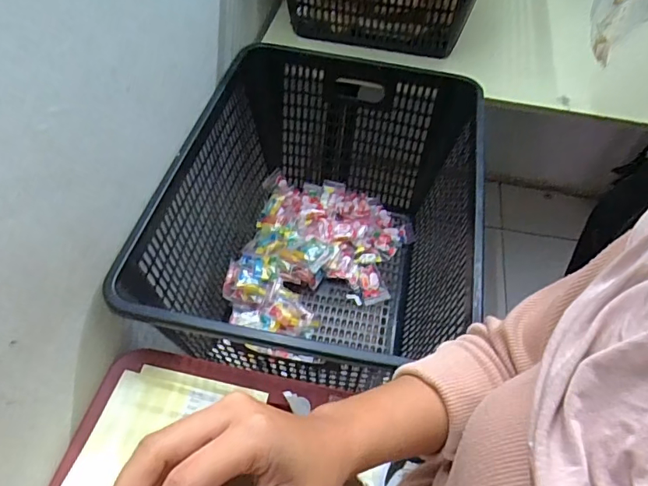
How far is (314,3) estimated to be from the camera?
90.6 cm

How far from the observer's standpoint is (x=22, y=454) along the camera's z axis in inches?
19.21

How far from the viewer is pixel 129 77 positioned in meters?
0.546

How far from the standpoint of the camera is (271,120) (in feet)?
3.155

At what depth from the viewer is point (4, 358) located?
43.7cm

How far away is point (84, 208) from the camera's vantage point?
51.4 centimetres

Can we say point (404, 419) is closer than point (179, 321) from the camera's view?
Yes

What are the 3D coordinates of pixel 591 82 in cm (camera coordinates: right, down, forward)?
(63.3, -37.8, 112.6)

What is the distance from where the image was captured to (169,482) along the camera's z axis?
0.650 ft

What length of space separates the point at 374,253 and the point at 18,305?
0.658m

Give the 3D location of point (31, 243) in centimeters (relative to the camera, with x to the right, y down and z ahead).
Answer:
(-26.1, 0.0, 44.4)

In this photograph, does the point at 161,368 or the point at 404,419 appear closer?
the point at 404,419

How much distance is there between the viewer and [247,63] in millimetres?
864

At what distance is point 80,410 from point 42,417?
7.5 centimetres

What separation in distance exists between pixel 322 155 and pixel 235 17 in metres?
0.307

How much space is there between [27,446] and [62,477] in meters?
0.083

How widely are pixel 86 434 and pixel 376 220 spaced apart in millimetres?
659

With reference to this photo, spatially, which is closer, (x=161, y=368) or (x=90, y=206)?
(x=90, y=206)

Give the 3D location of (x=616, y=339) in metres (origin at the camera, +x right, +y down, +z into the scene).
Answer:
(0.144, 0.047, 0.234)

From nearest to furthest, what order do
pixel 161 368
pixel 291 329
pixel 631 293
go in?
pixel 631 293, pixel 161 368, pixel 291 329

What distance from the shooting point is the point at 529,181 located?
5.931ft

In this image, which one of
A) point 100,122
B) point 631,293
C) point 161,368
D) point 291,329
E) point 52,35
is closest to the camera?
point 631,293

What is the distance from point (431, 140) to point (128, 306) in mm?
666
